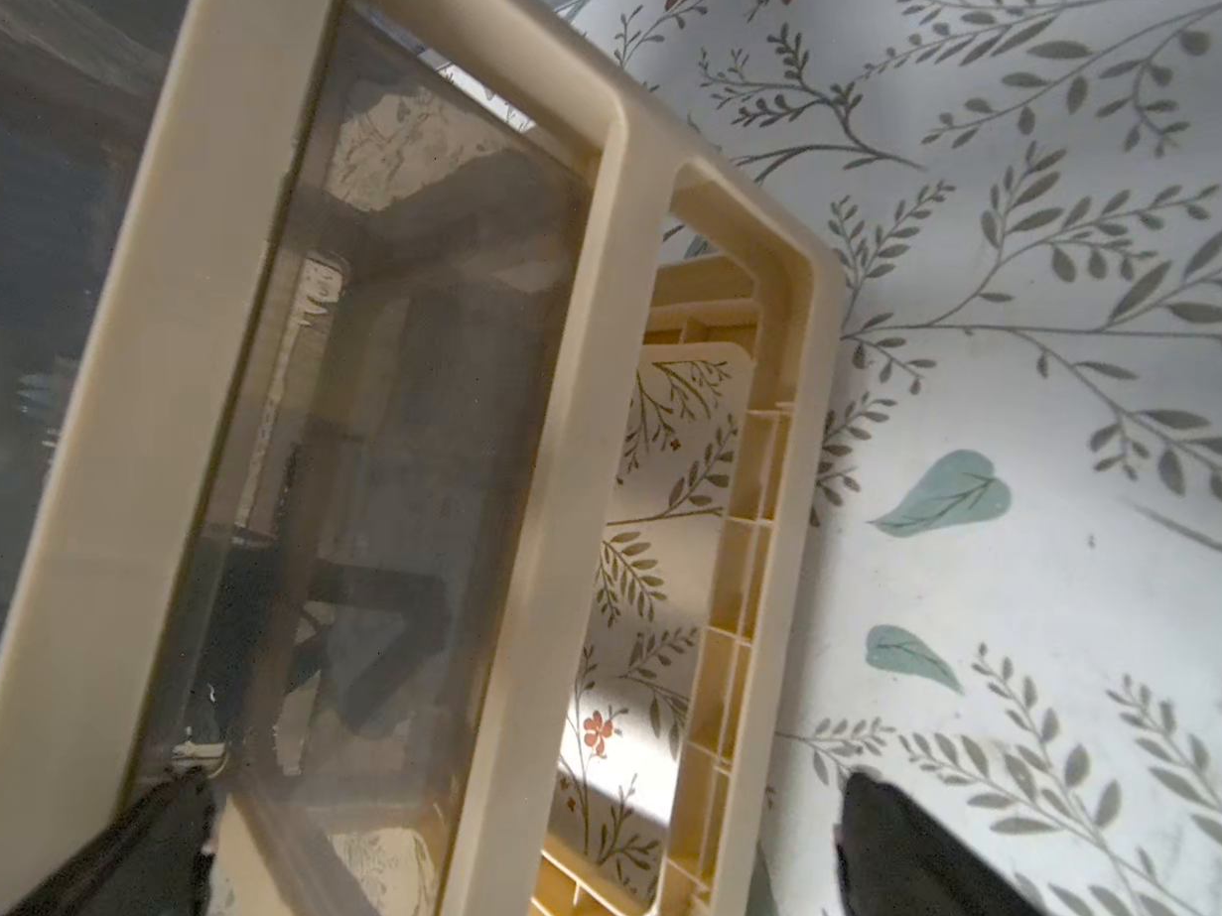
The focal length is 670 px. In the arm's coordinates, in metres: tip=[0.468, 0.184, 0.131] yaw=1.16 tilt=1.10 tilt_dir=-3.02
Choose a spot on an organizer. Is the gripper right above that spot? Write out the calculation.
Organizer: pixel (159, 504)
Where the gripper would land: (859, 790)
Error right in the picture ≈ -0.017 m
Error up in the picture ≈ 0.035 m
Picture right, in the arm's axes = (cos(yaw), sin(yaw)) = (cos(1.16), sin(1.16)) = (0.399, 0.917)
Picture up, in the arm's axes = (-sin(yaw), cos(yaw)) = (-0.917, 0.399)
Move = error right × picture right + error up × picture up = -0.017 × (0.399, 0.917) + 0.035 × (-0.917, 0.399) = (-0.039, -0.002) m
Goal = tip + move = (0.468, 0.184) + (-0.039, -0.002) = (0.429, 0.182) m
Distance to move = √((-0.039)² + (-0.002)²) = 0.039 m
Lined up (within 0.02 m)? 0.039 ≥ 0.02, so no
